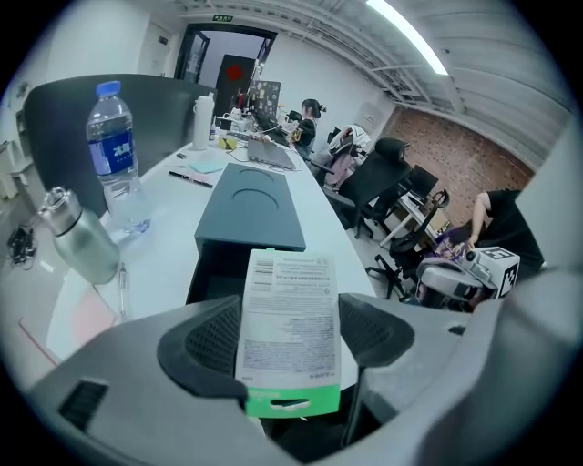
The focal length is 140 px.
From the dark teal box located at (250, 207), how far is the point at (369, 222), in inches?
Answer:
104.9
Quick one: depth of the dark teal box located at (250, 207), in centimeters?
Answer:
21.4
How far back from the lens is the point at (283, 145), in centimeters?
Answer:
91.6
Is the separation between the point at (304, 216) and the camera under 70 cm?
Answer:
yep
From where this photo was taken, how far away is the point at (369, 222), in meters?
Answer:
2.376
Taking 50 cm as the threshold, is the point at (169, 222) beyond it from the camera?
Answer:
nope
